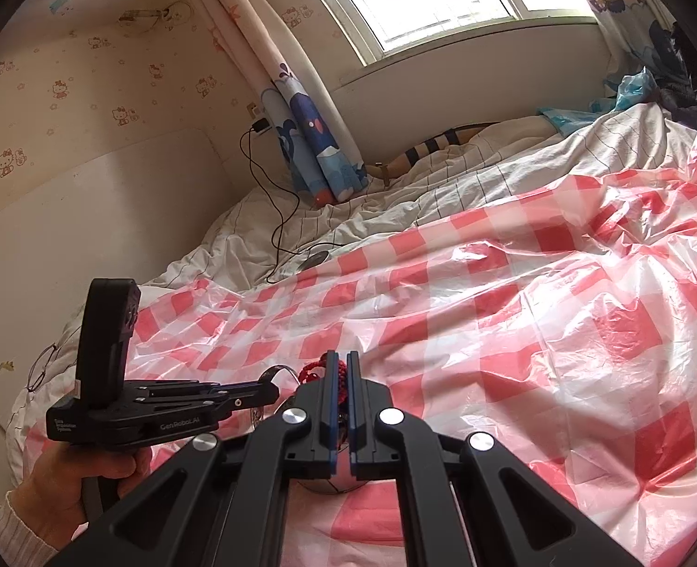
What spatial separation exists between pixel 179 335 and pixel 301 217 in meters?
0.504

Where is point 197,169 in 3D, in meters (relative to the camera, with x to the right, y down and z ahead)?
(-0.628, -0.480, 1.015)

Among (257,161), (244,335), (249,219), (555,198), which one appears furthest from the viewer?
(257,161)

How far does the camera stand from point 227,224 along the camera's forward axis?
0.839 m

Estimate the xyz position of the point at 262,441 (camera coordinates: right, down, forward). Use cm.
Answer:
(-2.3, 4.2, 6.6)

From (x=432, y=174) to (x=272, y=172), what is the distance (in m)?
0.646

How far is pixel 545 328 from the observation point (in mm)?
213

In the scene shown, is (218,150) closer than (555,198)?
No

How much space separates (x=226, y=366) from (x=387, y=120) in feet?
2.954

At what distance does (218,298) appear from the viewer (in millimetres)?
641

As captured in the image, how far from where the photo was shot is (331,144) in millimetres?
824

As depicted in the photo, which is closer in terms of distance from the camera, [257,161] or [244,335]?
[244,335]

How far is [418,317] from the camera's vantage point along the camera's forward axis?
32.7 cm

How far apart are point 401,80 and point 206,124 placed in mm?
873

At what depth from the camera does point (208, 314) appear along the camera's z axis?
57.8 cm

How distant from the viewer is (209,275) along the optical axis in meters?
0.688

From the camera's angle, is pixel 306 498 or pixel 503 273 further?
pixel 503 273

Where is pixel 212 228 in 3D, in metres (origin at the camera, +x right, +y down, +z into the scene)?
(-0.470, -0.193, 0.898)

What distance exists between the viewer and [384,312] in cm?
37.2

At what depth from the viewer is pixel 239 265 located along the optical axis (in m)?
0.768

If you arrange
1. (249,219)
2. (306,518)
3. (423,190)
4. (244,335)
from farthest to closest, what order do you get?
(249,219)
(423,190)
(244,335)
(306,518)

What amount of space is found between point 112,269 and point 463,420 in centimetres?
94.8

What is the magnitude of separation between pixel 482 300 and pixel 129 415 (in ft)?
1.104
